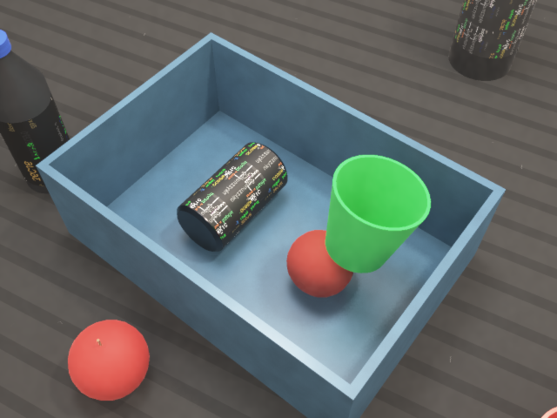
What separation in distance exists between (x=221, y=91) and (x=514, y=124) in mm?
383

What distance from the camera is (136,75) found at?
87.0 cm

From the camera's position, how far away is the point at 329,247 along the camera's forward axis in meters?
0.603

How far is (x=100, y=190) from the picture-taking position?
70.8cm

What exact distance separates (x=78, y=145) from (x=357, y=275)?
324 mm

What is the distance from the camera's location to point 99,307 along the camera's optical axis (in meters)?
0.660

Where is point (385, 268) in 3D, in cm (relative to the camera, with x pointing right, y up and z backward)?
(11.7, -6.5, -68.3)

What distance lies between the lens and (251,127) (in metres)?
0.803

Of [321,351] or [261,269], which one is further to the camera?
[261,269]

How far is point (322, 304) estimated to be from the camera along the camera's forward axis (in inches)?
25.90

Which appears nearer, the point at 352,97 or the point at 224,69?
the point at 224,69

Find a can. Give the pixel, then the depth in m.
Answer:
[232, 197], 0.664 m

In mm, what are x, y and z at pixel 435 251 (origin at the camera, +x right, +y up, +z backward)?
(175, -47, -696)

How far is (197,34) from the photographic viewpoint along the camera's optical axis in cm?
92.2

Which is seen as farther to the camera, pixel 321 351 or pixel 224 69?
pixel 224 69

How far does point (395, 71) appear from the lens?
2.862 ft

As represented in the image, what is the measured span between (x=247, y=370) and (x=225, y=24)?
541mm

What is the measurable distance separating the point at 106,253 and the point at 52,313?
82 mm
